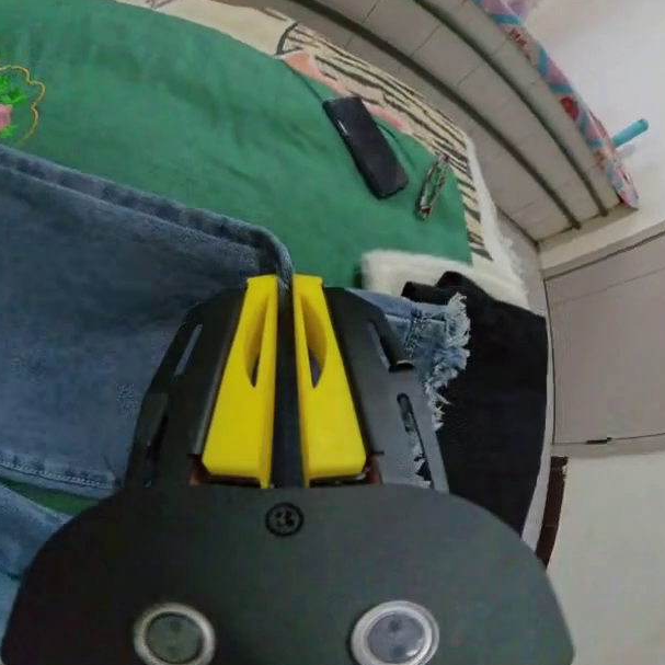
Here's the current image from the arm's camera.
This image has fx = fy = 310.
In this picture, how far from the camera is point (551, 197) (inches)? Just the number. 64.5
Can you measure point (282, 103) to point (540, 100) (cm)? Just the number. 147.1
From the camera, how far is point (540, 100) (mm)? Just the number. 1030
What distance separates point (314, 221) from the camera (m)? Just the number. 0.406
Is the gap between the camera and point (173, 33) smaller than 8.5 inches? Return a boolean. False
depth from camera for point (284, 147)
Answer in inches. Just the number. 15.8
